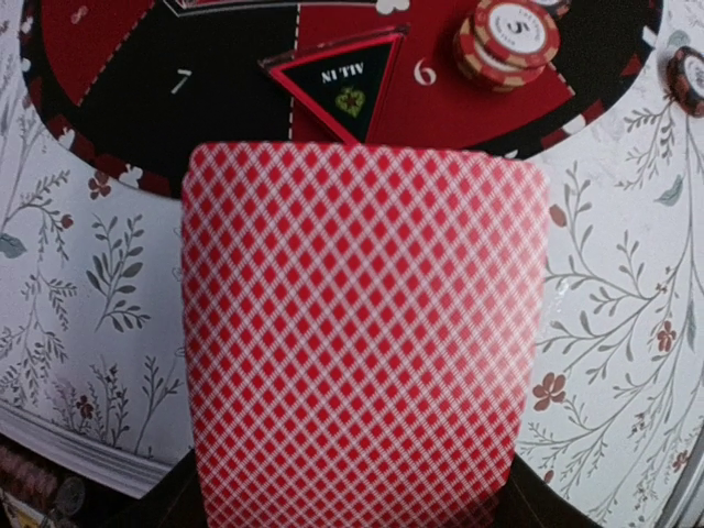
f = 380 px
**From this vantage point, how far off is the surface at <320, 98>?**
15.1 cm

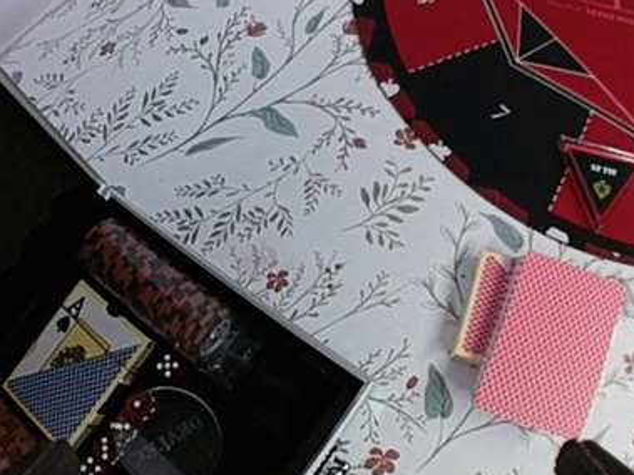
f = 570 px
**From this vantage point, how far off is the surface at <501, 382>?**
28.5 cm

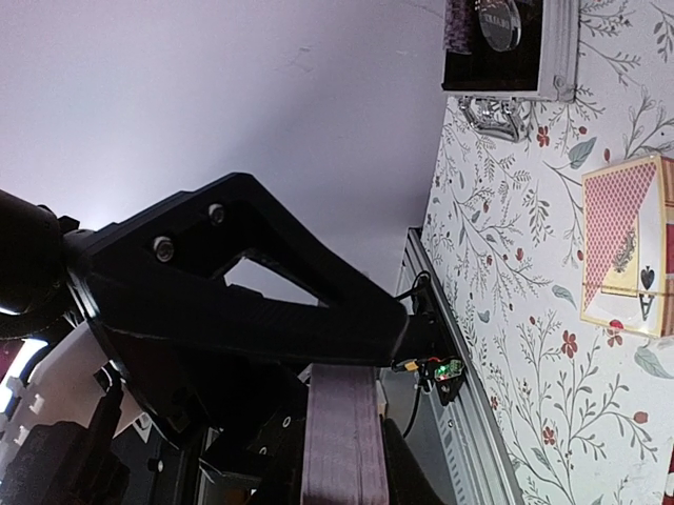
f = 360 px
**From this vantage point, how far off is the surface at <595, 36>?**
17.0 cm

